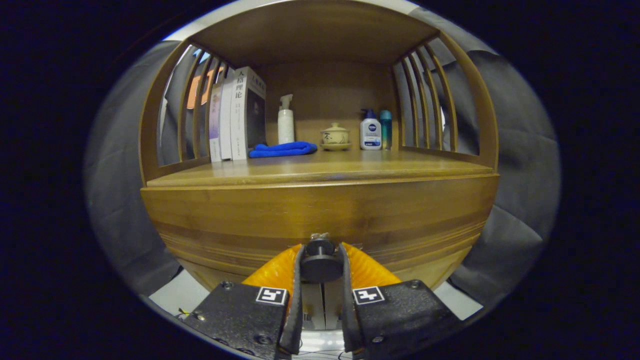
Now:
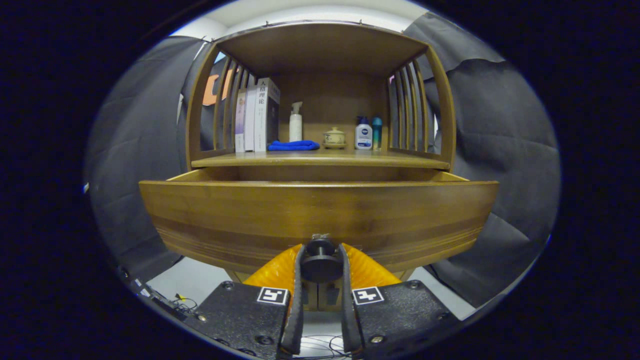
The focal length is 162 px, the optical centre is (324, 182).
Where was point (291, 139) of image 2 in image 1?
[280, 140]
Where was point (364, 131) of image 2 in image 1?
[371, 127]
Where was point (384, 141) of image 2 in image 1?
[395, 138]
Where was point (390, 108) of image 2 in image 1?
[399, 99]
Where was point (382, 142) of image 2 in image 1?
[392, 140]
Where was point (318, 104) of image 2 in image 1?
[312, 97]
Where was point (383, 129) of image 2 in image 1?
[393, 124]
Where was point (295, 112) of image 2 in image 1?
[284, 107]
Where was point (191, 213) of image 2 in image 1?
moved
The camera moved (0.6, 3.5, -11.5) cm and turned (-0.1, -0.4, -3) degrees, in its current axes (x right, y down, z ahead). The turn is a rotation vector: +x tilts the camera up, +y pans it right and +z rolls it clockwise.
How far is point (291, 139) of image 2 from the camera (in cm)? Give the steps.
Match in image 1: (280, 140)
Lens distortion: too large to triangulate
Estimated depth ≈ 53.1 cm
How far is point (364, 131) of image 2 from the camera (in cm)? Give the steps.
Match in image 1: (371, 127)
Lens distortion: too large to triangulate
Estimated depth ≈ 52.8 cm
